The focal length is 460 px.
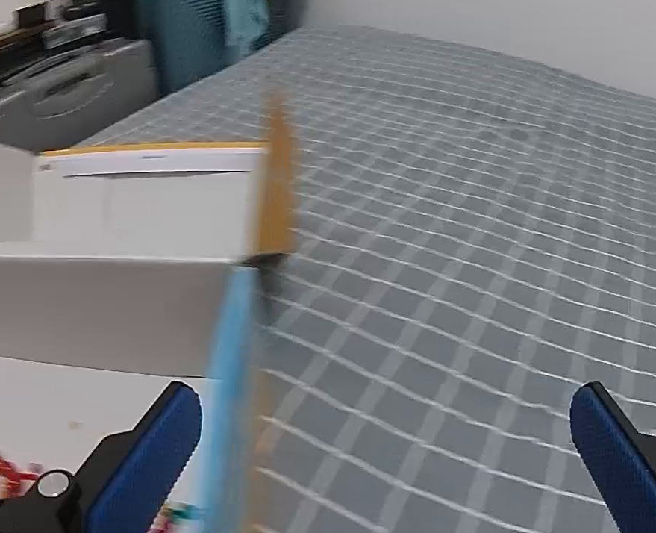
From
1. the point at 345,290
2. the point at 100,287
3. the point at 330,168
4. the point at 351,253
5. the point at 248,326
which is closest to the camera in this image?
the point at 248,326

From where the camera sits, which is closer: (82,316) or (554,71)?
(82,316)

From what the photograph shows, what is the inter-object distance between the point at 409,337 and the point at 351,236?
164mm

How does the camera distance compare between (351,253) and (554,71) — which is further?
(554,71)

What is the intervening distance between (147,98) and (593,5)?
103.9 cm

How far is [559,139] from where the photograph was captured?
72.9cm

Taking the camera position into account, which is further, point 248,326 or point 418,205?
point 418,205

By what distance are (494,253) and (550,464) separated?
266 millimetres

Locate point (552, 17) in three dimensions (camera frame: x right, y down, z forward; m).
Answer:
(0.509, -0.592, 0.871)

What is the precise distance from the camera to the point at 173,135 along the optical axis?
0.77 metres

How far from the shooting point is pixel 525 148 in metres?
0.71

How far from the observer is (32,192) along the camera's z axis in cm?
50.2

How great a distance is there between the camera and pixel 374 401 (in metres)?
0.34

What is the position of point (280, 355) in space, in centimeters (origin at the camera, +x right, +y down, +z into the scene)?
(-3.9, 7.3, 37.3)

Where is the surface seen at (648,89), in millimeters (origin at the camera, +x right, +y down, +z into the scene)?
(737, -420, 825)

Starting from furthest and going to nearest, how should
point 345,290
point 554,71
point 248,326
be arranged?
point 554,71, point 345,290, point 248,326

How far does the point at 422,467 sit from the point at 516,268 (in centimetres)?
26.7

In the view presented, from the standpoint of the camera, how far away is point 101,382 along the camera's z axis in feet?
1.13

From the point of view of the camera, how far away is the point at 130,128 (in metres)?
0.80

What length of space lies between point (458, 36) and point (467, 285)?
0.85 m

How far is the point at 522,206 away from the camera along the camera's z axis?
0.57 meters

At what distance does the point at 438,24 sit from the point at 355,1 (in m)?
0.25

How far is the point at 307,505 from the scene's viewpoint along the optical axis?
271 millimetres
